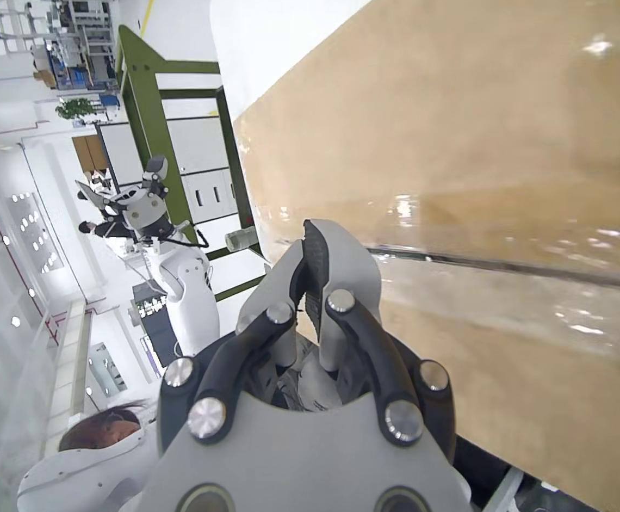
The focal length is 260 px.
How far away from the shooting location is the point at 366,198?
0.146m

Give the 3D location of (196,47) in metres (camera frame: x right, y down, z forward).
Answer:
(-0.851, -1.534, 1.754)

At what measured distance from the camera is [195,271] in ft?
1.717

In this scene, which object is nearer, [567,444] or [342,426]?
[342,426]

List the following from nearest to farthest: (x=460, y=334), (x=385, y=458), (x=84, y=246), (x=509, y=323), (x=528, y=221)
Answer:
(x=385, y=458) → (x=528, y=221) → (x=509, y=323) → (x=460, y=334) → (x=84, y=246)

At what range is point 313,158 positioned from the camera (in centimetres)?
16.8

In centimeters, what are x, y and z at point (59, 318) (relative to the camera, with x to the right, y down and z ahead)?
(-524.2, 131.9, 525.5)

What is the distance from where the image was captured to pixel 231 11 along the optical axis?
1.387ft

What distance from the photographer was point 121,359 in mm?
5366

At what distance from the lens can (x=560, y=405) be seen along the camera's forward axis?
4.01 inches

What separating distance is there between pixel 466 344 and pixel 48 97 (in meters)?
6.224

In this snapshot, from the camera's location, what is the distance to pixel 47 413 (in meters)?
4.206

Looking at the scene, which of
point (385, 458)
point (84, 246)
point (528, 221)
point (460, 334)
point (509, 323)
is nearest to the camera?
point (385, 458)

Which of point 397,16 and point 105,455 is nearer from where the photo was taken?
point 397,16

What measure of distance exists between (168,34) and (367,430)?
3.055 metres

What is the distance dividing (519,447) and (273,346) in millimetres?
144

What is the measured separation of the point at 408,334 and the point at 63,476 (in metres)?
0.500

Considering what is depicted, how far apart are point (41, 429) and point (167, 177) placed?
6.016 meters

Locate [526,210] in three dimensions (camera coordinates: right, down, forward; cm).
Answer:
(7.7, -1.6, 8.7)

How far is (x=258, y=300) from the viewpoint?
0.094 m

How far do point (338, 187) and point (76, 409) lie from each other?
6.251m

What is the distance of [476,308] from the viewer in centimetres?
11.8

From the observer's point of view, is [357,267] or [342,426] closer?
[342,426]
